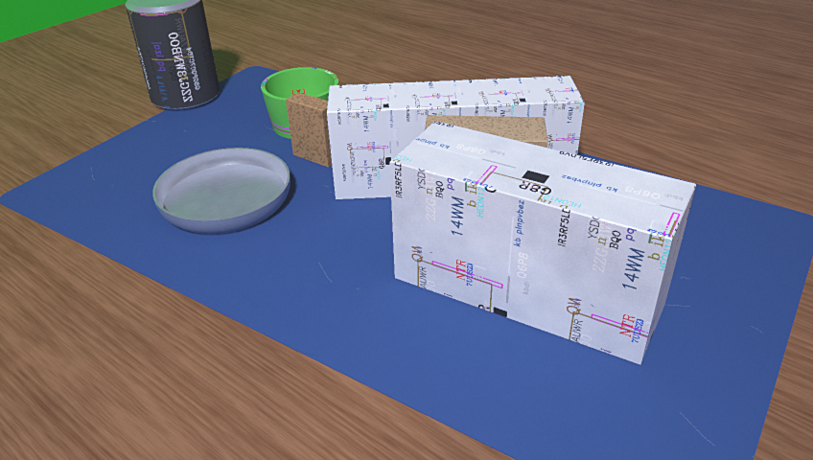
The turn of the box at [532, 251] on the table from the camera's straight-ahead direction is 59°.
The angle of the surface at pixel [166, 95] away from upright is 0°.
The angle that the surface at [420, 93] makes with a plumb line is 90°.
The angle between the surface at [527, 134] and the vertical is 90°.
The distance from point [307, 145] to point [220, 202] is 9.9 cm.
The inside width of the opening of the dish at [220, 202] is 10.9 cm.
